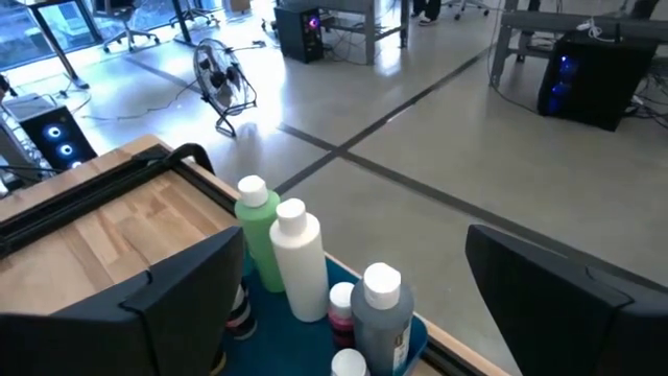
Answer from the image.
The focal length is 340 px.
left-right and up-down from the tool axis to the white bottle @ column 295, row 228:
4.4 centimeters to the left, 9.2 centimeters down
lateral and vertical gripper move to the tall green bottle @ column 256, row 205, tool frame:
8.9 centimeters to the left, 8.6 centimeters down
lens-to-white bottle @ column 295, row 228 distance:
31.4 centimeters
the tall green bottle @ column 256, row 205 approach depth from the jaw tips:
22.4 centimeters
